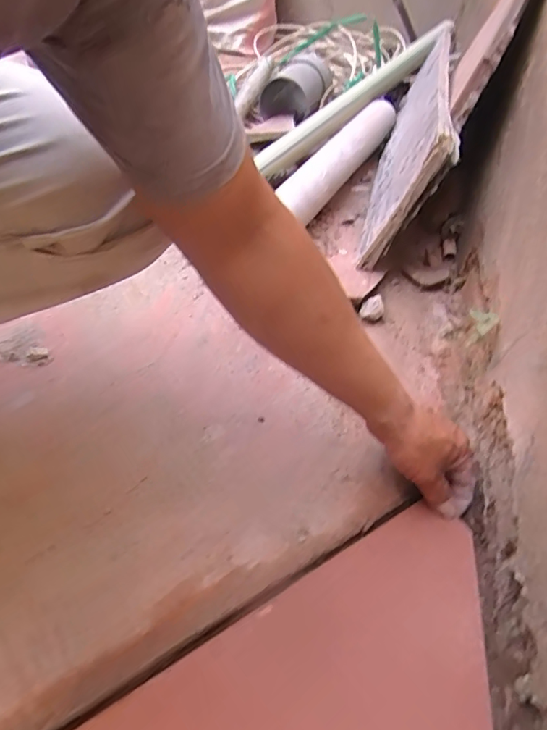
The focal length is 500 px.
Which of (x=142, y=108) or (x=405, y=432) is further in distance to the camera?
(x=405, y=432)

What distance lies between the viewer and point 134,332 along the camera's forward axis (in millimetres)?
651

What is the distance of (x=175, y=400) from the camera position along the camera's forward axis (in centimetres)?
57.3

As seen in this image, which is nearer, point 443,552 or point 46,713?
point 46,713

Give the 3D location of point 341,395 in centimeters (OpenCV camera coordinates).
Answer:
(6.1, 2.7, 44.8)

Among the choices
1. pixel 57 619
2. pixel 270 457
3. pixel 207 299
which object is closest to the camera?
pixel 57 619

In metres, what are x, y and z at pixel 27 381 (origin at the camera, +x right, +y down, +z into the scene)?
(-0.279, 0.018, 0.568)

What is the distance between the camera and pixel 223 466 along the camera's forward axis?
1.684 feet

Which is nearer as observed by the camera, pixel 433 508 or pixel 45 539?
pixel 45 539

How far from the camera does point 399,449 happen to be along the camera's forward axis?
46.4 cm

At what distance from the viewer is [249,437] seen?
0.54m

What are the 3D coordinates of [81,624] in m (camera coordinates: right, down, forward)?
(-0.156, 0.210, 0.407)

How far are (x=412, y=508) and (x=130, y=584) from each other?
0.28m

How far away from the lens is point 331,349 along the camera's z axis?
1.347 ft

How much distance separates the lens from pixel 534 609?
364mm

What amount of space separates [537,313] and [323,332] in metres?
0.21

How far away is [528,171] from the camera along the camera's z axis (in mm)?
550

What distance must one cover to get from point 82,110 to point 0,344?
410 millimetres

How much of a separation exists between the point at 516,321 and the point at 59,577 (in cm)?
49.1

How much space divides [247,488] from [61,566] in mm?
179

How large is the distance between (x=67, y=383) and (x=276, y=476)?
26.3 cm

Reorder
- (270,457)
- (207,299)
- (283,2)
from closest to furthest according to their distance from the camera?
(270,457) < (207,299) < (283,2)

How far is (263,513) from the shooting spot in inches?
19.03
